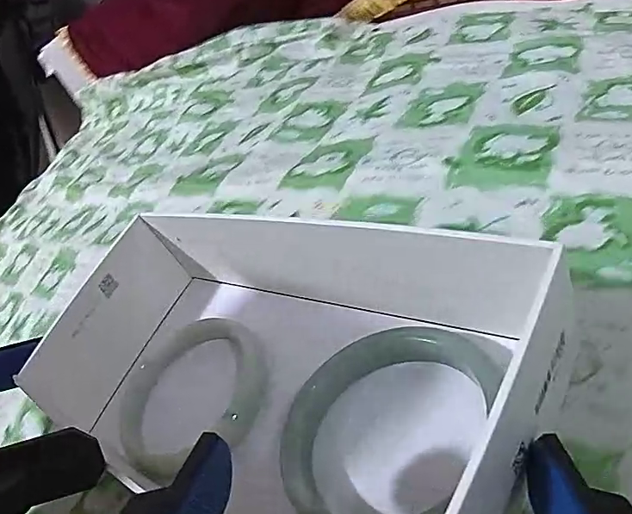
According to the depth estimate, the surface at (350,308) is 19cm from the camera.
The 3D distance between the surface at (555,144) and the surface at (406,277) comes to 10cm.
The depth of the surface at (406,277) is 16cm.
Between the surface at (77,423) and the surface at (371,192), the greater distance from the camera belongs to the surface at (371,192).
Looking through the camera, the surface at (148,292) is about 23cm away.
